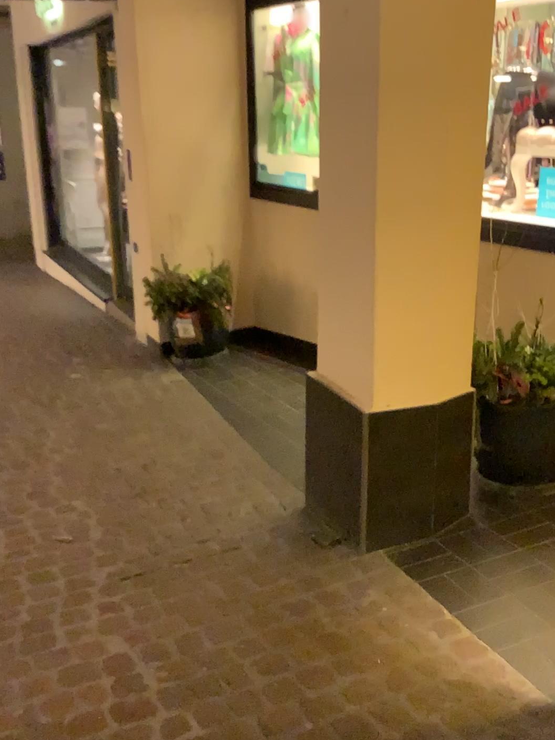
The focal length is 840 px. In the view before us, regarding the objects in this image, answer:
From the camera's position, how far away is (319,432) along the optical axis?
118 inches

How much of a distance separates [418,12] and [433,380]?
110cm

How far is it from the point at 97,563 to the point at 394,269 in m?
1.40

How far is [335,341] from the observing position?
288cm

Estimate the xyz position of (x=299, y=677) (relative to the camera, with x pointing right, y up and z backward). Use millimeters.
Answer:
(57, -791, -2158)

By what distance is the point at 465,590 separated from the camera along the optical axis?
8.22 ft

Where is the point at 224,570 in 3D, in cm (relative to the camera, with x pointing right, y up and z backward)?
(-17, -66, -275)

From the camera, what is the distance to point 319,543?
2898mm

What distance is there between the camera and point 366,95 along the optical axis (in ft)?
8.18

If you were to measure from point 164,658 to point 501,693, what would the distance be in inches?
35.0

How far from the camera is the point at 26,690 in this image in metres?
2.21

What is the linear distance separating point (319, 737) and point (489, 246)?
172 centimetres

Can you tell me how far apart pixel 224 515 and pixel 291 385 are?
171cm

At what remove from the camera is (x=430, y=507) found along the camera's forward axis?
2812 millimetres

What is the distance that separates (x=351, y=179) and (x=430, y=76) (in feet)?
1.35

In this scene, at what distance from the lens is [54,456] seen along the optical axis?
3904mm

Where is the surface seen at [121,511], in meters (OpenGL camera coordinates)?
(-0.60, -0.55, -3.27)

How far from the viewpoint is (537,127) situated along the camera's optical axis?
3.51m
